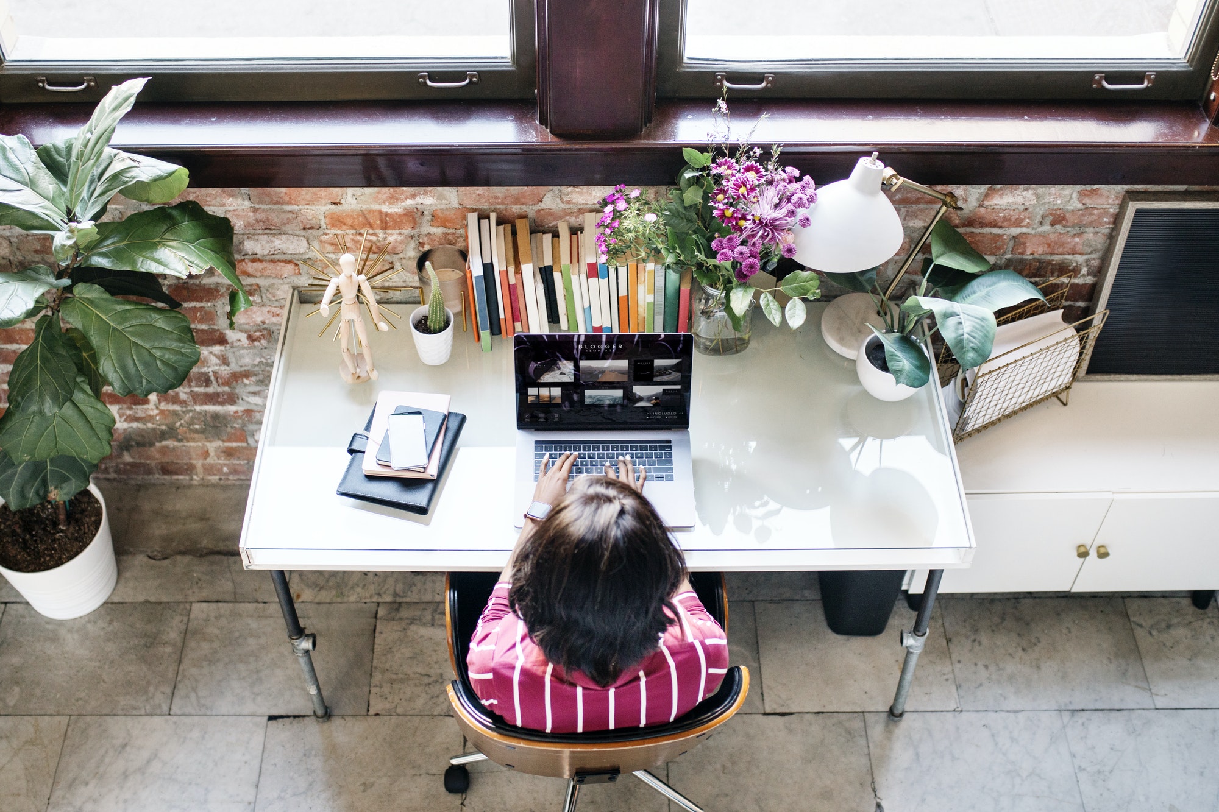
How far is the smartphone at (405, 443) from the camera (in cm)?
199.7
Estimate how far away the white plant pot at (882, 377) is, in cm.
213.9
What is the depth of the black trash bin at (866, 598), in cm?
254.9
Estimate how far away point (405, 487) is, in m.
1.973
